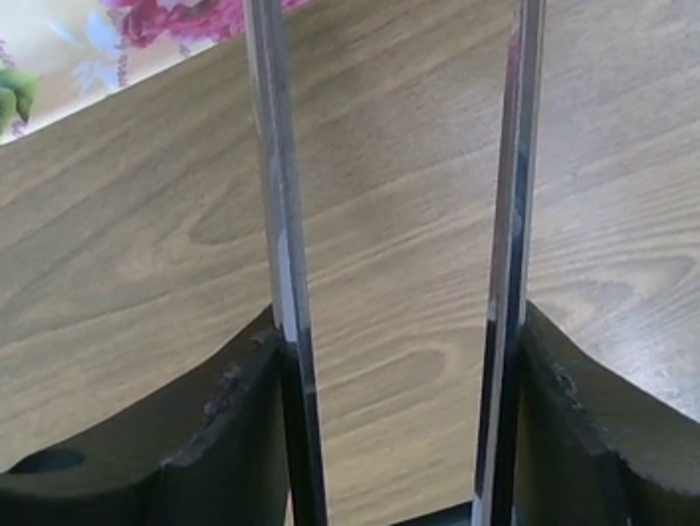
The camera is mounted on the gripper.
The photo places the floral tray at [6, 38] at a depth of 214 millimetres.
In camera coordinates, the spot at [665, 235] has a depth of 228 millimetres.
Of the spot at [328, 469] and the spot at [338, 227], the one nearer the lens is the spot at [338, 227].
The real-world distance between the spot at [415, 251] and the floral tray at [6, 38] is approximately 130 millimetres.
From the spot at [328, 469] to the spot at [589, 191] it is 144 millimetres.
